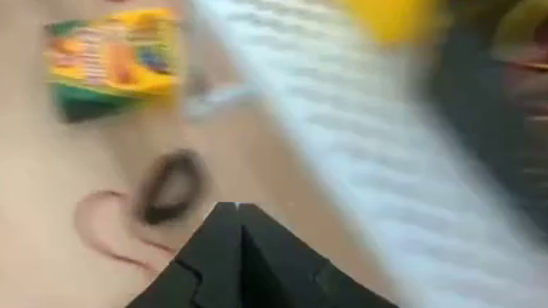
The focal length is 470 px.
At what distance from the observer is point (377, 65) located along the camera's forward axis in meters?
0.225

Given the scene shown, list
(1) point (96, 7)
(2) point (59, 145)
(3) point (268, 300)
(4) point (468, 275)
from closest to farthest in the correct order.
(3) point (268, 300), (4) point (468, 275), (2) point (59, 145), (1) point (96, 7)

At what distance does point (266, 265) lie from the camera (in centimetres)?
7.7

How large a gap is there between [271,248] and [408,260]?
11.9 cm

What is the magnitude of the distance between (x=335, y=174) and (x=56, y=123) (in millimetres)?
225

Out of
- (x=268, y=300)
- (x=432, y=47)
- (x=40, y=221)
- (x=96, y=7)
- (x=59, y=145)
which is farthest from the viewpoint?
(x=96, y=7)

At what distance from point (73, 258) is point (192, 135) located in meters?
0.120

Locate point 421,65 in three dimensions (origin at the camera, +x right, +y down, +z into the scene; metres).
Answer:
(0.065, -0.040, 0.221)

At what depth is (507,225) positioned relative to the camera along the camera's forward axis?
0.202 metres

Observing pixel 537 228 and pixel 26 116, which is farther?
pixel 26 116

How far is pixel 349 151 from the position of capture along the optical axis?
203mm

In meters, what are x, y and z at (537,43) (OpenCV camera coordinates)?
(0.123, -0.053, 0.240)

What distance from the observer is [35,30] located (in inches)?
13.81

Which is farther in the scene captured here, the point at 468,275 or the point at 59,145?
the point at 59,145

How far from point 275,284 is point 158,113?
0.288 metres

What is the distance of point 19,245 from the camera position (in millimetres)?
282

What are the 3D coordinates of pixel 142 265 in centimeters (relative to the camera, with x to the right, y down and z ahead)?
(-8.6, 7.3, 29.5)

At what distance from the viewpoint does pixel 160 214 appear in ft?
1.017

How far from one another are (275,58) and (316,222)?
151 millimetres

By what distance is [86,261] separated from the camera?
28.8cm

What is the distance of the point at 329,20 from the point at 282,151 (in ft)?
0.449

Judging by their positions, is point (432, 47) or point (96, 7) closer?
point (432, 47)

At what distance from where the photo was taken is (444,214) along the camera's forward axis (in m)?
0.199
